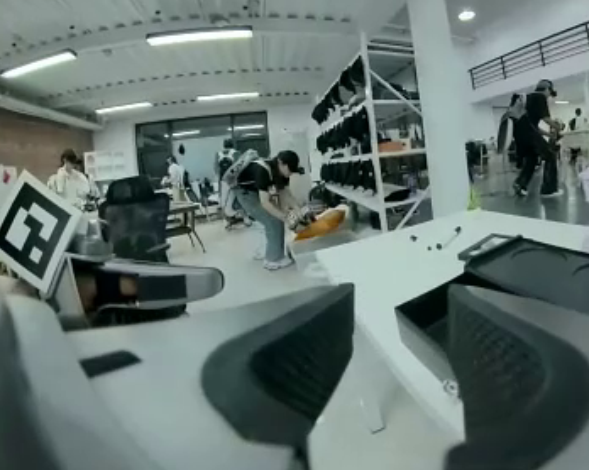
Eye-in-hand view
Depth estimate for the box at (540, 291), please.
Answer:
213mm
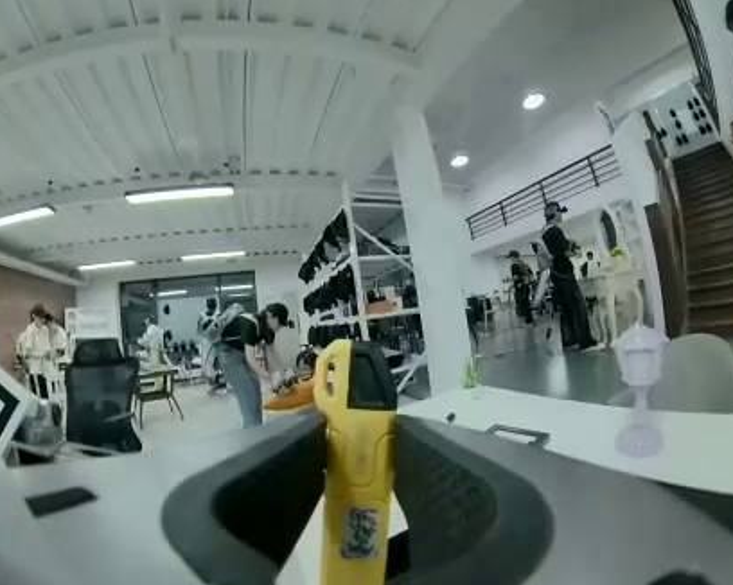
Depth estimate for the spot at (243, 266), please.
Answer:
5324mm
